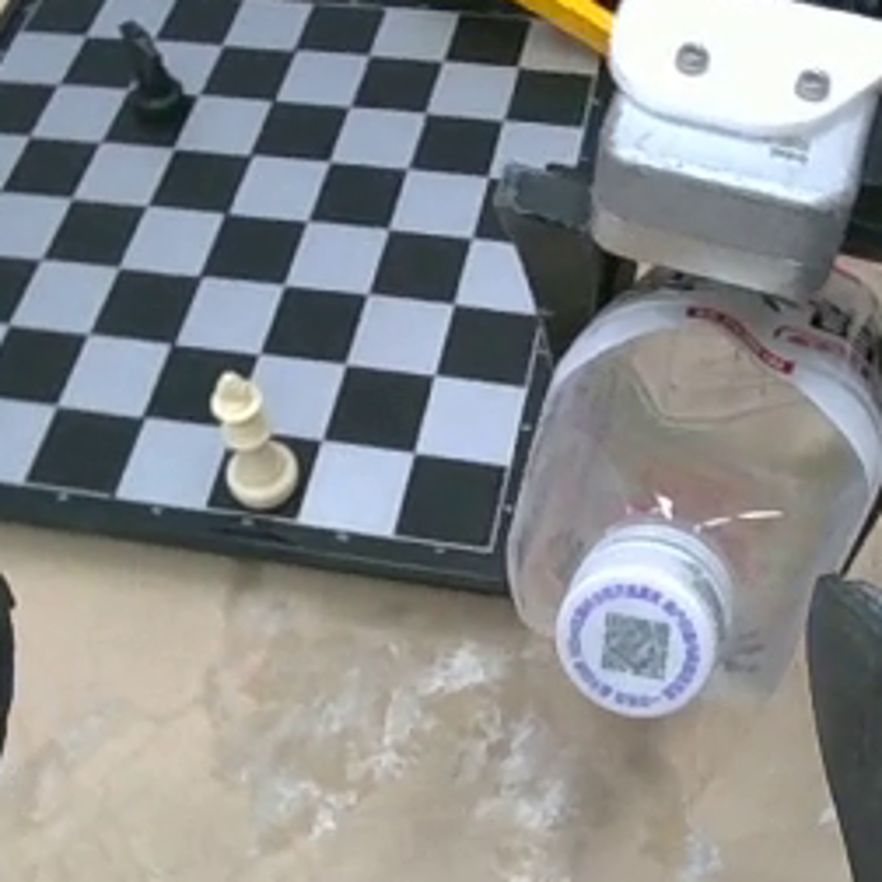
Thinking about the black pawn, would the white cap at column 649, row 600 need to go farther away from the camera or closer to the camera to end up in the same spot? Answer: farther
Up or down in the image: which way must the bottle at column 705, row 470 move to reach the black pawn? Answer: up
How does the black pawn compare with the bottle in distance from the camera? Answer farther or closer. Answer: farther
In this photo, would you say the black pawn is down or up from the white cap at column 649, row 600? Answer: up
